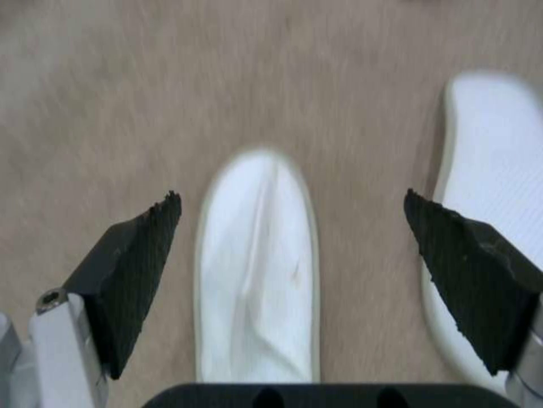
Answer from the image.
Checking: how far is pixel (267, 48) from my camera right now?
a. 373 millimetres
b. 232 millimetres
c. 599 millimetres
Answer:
a
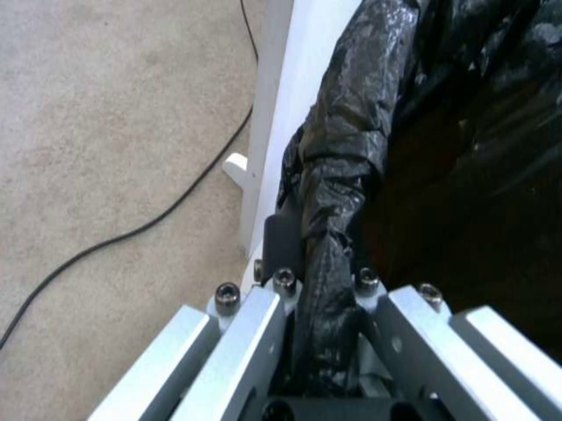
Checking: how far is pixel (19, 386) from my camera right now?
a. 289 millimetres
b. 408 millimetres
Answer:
b
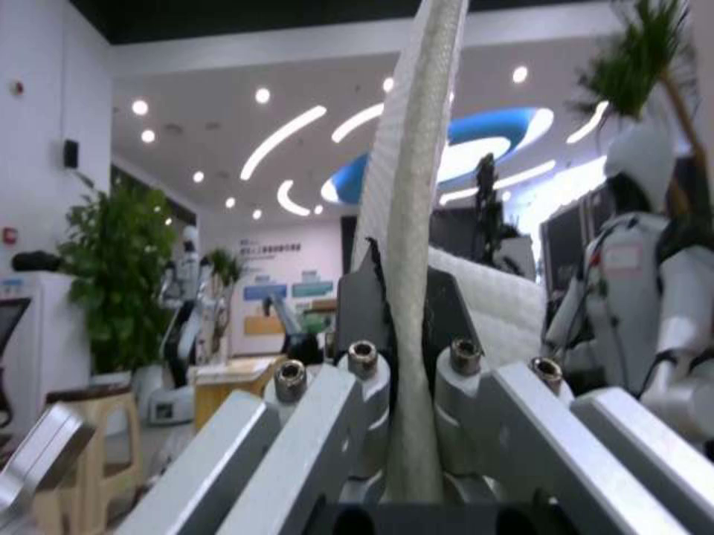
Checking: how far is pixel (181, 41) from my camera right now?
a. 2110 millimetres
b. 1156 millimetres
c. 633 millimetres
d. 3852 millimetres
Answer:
d
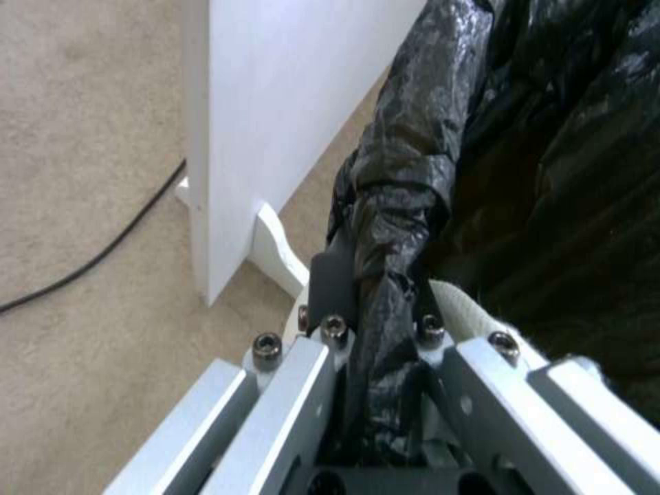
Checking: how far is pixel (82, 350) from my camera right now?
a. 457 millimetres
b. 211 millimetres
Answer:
a
